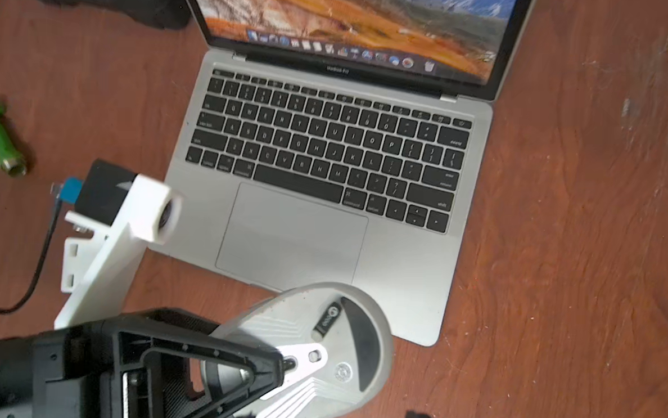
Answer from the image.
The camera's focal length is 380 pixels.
1. From the viewpoint of this shot, is the surface at (x=511, y=243) under 160 mm away?
A. Yes B. No
B. No
2. So how far away from us is the surface at (x=332, y=371) in this picture?
A. 94 mm B. 185 mm
B. 185 mm
3. depth of the surface at (x=388, y=35)
A. 224 mm B. 323 mm C. 466 mm D. 155 mm
B. 323 mm
4. distance from camera to the surface at (x=275, y=184)?
A. 132 mm B. 223 mm C. 78 mm D. 379 mm
D. 379 mm
5. Distance of the surface at (x=639, y=390) from the lens?
A. 445 mm B. 305 mm
B. 305 mm
6. Need depth of the surface at (x=338, y=395) from the camera.
A. 183 mm B. 640 mm C. 422 mm D. 278 mm
A. 183 mm
